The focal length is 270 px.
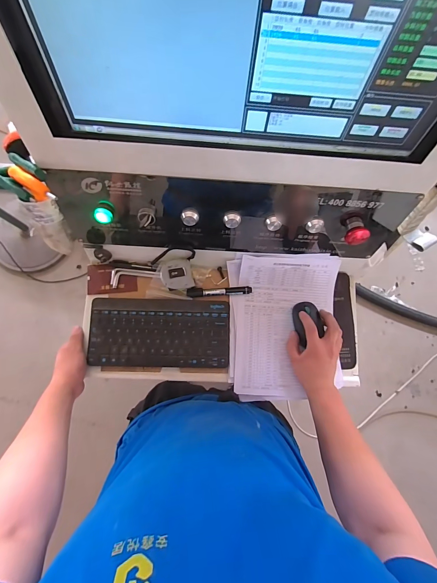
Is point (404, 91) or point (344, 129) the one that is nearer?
point (404, 91)

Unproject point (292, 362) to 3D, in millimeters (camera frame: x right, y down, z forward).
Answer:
(149, 142, 549)

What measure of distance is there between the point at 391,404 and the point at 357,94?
5.340 ft

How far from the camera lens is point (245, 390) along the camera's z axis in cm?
56.1

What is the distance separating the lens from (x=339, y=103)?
0.34m

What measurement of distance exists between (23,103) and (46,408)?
16.75 inches

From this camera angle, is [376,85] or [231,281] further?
[231,281]

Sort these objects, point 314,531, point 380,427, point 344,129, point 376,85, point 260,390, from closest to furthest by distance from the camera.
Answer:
point 314,531 → point 376,85 → point 344,129 → point 260,390 → point 380,427

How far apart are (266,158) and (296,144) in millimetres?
46

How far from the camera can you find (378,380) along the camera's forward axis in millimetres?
1491

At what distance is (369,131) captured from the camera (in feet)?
1.20

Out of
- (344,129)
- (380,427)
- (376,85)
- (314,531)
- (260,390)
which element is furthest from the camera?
(380,427)

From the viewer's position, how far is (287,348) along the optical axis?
0.57 metres

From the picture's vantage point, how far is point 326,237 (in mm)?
774

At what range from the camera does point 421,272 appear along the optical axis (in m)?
1.59

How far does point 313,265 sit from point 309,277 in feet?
0.09

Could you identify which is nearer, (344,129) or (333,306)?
(344,129)

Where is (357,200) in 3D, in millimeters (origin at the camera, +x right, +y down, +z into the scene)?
(222, -145, 437)

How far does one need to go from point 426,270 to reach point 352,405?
0.89 m

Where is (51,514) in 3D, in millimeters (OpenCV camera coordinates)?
(-214, 285, 348)

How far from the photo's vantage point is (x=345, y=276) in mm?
611

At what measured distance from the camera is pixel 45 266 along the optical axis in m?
1.50

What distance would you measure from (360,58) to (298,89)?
68mm
